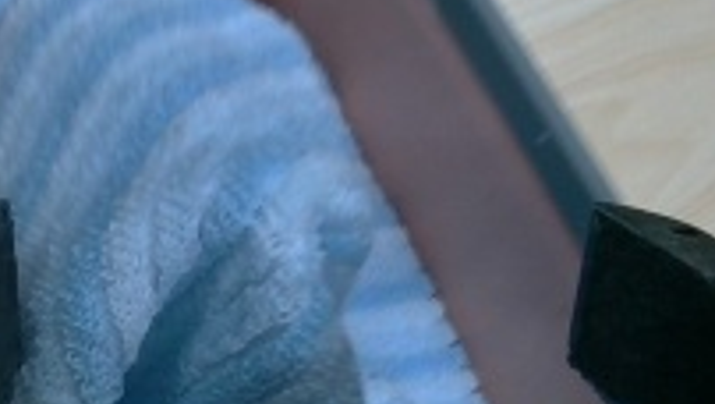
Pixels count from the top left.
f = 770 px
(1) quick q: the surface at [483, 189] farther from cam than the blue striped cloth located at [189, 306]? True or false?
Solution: True
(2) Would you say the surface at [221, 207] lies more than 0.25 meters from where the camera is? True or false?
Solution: False
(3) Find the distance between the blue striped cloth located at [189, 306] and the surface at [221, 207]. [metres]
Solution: 0.02 meters
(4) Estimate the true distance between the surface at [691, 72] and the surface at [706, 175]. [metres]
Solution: 0.04 meters
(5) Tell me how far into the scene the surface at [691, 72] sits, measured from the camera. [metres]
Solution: 0.28 meters
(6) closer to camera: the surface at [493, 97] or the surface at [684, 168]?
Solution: The surface at [493, 97]
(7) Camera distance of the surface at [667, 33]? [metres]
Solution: 0.28 meters
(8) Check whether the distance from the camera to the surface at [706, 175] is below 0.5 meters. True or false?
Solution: True
